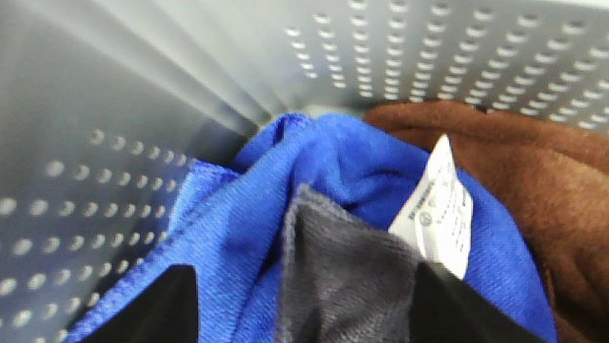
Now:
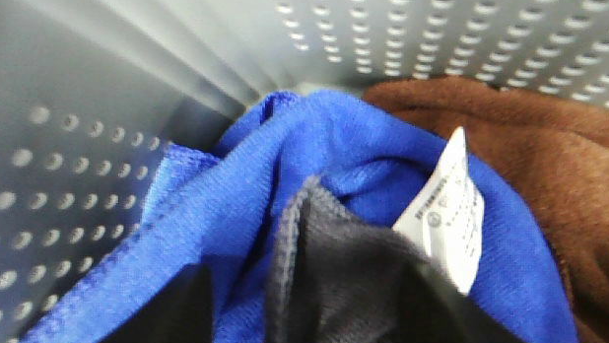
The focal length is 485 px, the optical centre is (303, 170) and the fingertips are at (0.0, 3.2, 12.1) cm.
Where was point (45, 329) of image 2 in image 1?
[91, 322]
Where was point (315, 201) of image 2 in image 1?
[317, 207]
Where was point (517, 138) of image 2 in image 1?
[502, 154]
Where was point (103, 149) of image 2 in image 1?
[141, 165]
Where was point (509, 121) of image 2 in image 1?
[495, 139]
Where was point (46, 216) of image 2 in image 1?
[96, 222]
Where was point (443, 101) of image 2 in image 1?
[437, 121]
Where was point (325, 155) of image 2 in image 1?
[332, 169]
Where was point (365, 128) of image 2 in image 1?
[367, 146]
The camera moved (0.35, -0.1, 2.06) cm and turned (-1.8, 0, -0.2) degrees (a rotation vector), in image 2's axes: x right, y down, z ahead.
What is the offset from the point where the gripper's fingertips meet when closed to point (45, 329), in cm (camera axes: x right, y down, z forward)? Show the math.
In image 1: (91, 322)
Lens distortion: small
Corrected for the turn = (91, 322) rotated by (1.8, 0, 0.2) degrees = (92, 305)
Parallax in x = 92 - 45 = 47 px
Pixels from centre = 92 - 303 = -211 px
Depth = (focal length * move right - pixels from centre * move ahead) / parallax = (485 * 0.35 - (-211) * 2.06) / 47 = (169.75 - (-434.66)) / 47 = 604.41 / 47 = 12.9 cm
Right of the camera = (x - centre x) * depth / focal length = (45 - 303) * 12.9 / 485 = -6.9 cm
Down from the camera = (y - centre y) * depth / focal length = (329 - 170) * 12.9 / 485 = 4.2 cm
Offset = (right, down, depth) - fingertips = (-6.9, 4.2, 12.9) - (0.0, 3.2, 12.1) = (-6.9, 1.0, 0.8) cm
Would the fingertips close on that exact spot? no
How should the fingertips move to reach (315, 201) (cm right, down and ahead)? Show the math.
In image 1: (317, 207)
Lens distortion: small
Corrected for the turn = (317, 207) rotated by (1.8, 0, 0.2) degrees = (317, 192)
Parallax in y = 192 - 201 = -9 px, too small to triangulate
Depth by eye ≈ 12.6 cm
Right of the camera = (x - centre x) * depth / focal length = (315 - 303) * 12.6 / 485 = 0.3 cm
Down from the camera = (y - centre y) * depth / focal length = (201 - 170) * 12.6 / 485 = 0.8 cm
Offset = (right, down, depth) - fingertips = (0.3, 0.8, 12.6) - (0.0, 3.2, 12.1) = (0.3, -2.4, 0.5) cm
Would the fingertips close on that exact spot? no
